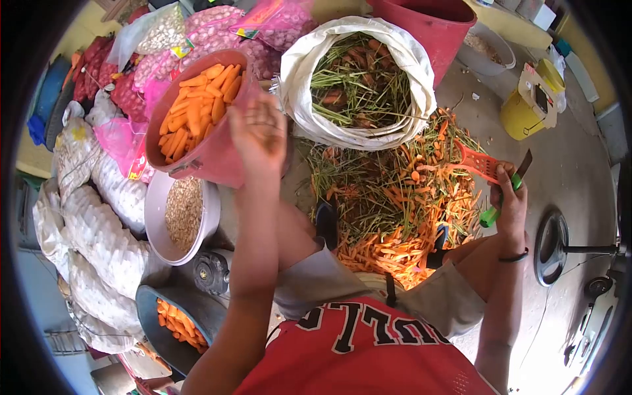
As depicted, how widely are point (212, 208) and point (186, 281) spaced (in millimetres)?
538

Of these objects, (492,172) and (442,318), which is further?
(442,318)

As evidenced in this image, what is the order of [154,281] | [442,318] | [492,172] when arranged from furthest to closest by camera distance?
[154,281], [442,318], [492,172]

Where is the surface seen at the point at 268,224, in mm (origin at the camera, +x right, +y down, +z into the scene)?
(-91, 34, 324)

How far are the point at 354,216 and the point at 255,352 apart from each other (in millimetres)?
606

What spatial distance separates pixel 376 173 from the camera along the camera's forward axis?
2.261 feet

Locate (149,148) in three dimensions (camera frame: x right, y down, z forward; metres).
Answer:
(-0.644, -0.203, 0.518)

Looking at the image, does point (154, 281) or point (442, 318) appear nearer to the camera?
point (442, 318)

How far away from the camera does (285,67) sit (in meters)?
0.544

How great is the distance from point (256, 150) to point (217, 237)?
85.9 cm

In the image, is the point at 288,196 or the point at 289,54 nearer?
the point at 289,54

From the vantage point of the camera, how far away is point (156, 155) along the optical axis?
53.7 cm

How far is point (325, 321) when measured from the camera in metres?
0.258

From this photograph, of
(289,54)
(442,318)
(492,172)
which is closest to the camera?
(492,172)

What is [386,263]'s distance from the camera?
660 millimetres

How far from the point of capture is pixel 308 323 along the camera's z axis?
0.821ft

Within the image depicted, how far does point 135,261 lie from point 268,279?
3.390 feet

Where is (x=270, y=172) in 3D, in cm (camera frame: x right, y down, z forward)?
(-8.6, -4.9, 31.5)

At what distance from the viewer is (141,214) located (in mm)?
872

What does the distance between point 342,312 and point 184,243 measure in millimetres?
1059

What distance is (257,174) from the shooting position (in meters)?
0.309

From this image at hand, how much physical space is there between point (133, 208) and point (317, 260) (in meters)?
1.230

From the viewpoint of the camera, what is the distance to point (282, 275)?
0.394 meters
